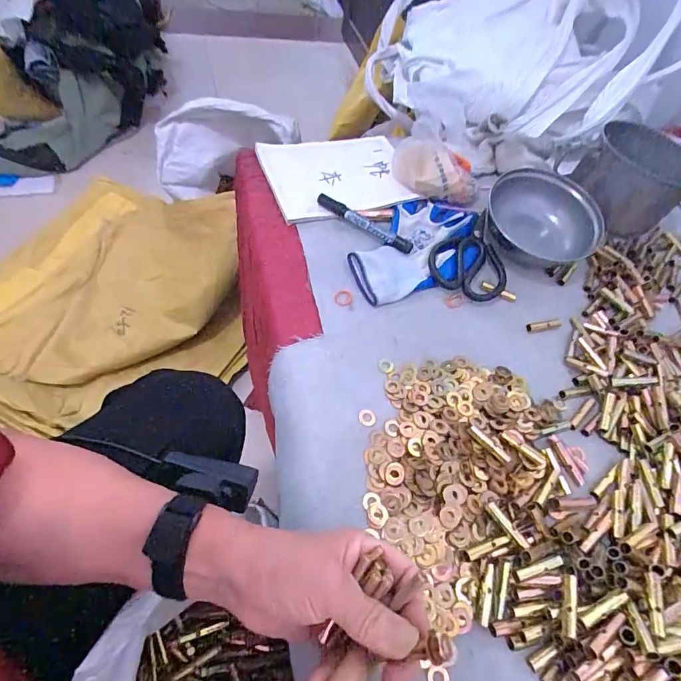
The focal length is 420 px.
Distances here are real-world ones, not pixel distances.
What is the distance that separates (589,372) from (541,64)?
45.4 centimetres

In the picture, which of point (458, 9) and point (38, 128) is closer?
point (458, 9)

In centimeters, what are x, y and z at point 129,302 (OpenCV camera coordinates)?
(-39.4, -7.1, 78.5)

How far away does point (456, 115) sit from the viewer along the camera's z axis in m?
0.60

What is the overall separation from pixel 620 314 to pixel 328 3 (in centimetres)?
156.7

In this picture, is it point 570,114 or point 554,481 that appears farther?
point 570,114

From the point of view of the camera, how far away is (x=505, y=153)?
1.965 feet

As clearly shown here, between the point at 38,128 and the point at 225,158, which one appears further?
the point at 38,128

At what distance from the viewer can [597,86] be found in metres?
0.58

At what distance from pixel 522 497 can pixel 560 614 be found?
87 millimetres

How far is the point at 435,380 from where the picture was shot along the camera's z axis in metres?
0.42

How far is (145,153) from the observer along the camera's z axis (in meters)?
0.94

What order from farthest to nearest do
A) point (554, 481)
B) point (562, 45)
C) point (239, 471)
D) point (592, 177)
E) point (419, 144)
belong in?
point (562, 45), point (592, 177), point (419, 144), point (554, 481), point (239, 471)

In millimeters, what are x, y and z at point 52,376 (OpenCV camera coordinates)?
(-497, 61, 726)

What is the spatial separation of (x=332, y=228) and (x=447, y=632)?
0.42 m

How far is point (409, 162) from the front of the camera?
20.55 inches

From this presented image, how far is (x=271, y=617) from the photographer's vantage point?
26.0 centimetres

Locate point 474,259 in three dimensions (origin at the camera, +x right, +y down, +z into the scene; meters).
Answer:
(0.161, -0.097, 0.505)

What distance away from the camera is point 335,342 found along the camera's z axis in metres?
0.43

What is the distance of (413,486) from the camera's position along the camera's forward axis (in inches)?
14.09

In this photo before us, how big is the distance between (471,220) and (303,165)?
225 millimetres

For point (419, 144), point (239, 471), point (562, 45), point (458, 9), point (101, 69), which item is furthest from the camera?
point (101, 69)

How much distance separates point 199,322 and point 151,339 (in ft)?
0.30
